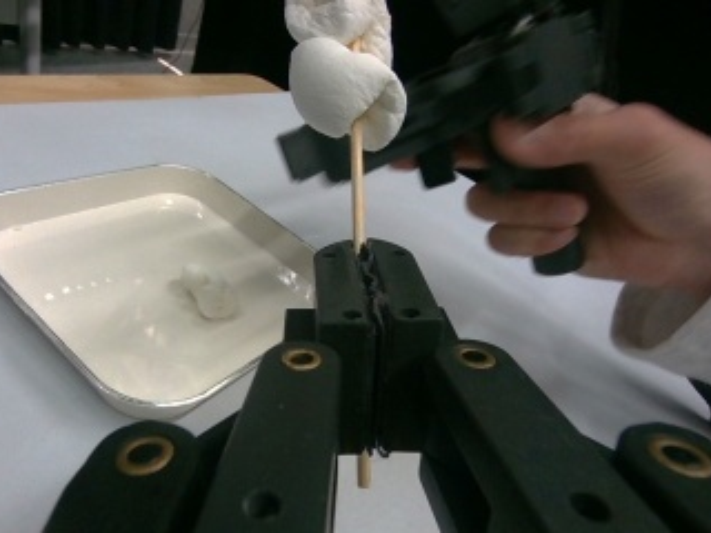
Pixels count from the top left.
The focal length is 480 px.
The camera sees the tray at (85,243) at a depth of 25 centimetres.
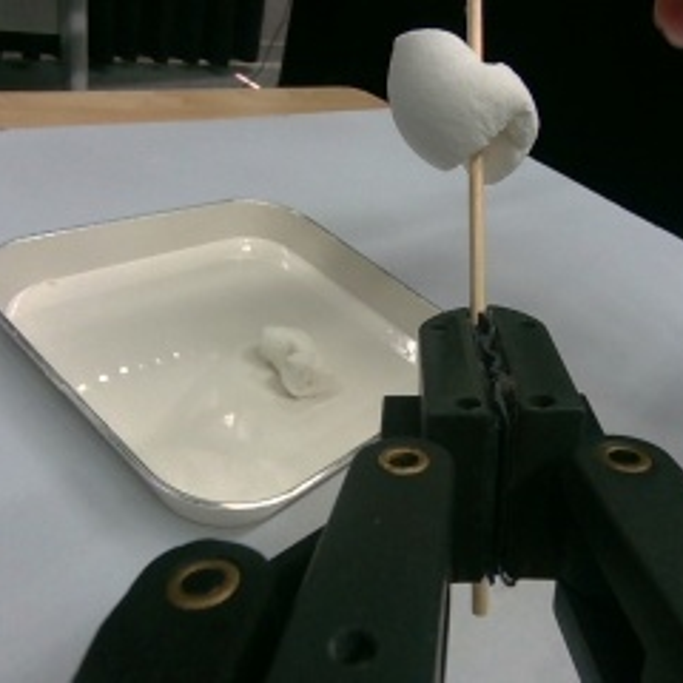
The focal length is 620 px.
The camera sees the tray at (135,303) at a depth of 25 centimetres.
